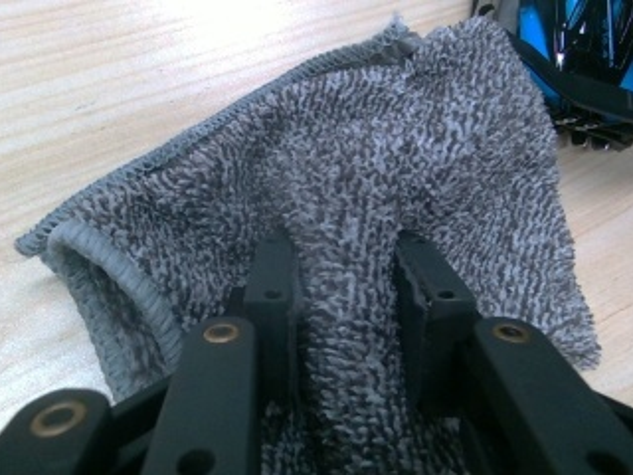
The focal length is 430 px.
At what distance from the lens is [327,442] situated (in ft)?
0.251

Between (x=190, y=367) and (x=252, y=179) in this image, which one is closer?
(x=190, y=367)

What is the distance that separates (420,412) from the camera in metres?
0.076

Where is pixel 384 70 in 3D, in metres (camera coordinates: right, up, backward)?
(0.016, 0.040, -0.102)

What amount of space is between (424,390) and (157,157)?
7.7cm

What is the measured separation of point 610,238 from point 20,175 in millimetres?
192

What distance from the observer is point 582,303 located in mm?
104

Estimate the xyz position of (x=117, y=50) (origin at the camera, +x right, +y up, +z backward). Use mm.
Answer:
(-71, 67, -150)

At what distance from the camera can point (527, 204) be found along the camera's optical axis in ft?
0.351

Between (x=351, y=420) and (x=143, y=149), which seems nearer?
(x=351, y=420)

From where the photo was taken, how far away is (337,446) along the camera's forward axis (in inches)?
2.99

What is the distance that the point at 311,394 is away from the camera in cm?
7.7

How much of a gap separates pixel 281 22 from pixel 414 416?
0.149m

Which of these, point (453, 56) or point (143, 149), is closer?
point (453, 56)

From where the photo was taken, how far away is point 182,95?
0.146 metres

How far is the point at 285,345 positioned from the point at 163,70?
0.120 m

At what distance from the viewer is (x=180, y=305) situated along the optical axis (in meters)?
0.089

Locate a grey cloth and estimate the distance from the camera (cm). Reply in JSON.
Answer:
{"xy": [357, 187], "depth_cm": 8.9}
